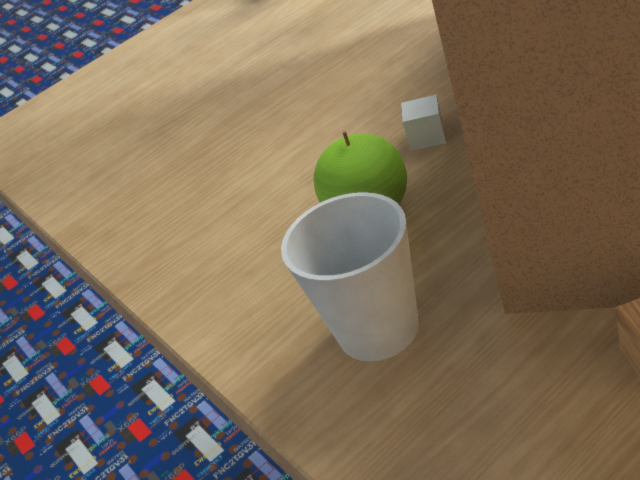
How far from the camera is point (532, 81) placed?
0.370 meters

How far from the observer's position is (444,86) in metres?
0.671

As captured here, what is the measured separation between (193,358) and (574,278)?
232mm

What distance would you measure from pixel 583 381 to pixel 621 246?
7.0 centimetres

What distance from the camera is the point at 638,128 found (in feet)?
1.231

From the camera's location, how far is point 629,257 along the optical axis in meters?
0.426

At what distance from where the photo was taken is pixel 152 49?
2.966ft

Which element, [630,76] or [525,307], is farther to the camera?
[525,307]

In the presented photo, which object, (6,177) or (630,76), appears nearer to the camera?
(630,76)

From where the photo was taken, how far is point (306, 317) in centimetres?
51.8

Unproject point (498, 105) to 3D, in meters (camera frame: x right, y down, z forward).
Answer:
(0.081, -0.061, 0.382)

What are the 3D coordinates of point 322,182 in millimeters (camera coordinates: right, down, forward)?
(2, -37, 542)

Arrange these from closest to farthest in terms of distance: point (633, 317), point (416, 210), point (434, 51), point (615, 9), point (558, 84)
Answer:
point (615, 9) → point (558, 84) → point (633, 317) → point (416, 210) → point (434, 51)

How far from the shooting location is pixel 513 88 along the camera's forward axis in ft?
1.227

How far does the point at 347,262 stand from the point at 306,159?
17.9 centimetres

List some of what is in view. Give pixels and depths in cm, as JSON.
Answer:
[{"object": "cube", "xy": [423, 123], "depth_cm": 60.2}]

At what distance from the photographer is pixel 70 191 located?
725 mm

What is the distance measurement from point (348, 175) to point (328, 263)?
72 mm
